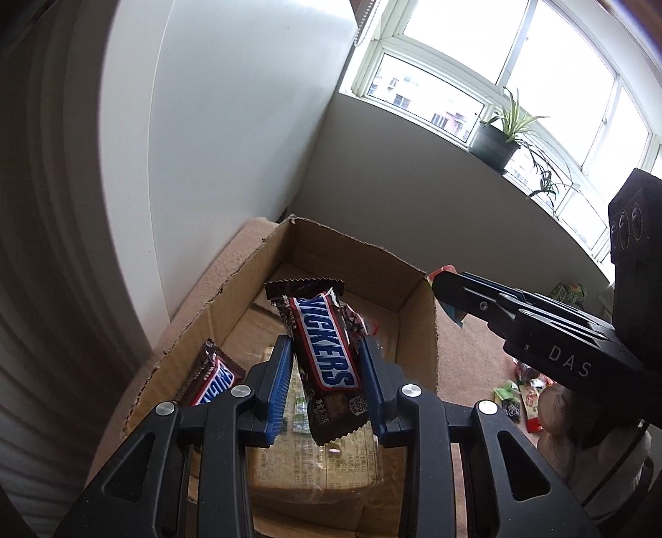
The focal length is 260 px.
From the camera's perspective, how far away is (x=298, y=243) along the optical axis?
283 mm

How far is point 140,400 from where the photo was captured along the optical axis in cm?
9.2

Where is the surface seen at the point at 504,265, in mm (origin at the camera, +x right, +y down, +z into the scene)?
(642, -19, 793)

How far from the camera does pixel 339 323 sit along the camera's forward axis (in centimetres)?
11.6

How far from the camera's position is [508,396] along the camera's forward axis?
0.239 metres

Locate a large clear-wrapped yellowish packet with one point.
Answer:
[323, 462]

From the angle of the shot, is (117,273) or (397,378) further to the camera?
(117,273)

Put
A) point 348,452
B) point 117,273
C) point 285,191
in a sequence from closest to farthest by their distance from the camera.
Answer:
point 117,273 → point 348,452 → point 285,191

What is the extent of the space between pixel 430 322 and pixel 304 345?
0.503 feet

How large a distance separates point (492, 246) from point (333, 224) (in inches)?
21.92

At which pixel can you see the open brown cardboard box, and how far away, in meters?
(414,333), 0.237 meters

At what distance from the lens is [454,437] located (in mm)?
60

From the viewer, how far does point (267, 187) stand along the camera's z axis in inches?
16.04

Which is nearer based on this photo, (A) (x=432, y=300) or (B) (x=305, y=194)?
(A) (x=432, y=300)

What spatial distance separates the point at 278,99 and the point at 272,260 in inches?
7.99

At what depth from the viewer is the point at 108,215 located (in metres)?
0.087

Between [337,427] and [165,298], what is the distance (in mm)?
177

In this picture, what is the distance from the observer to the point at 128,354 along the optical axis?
0.548ft

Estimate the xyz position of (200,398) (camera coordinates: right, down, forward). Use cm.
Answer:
(-8.2, 8.1, 13.2)
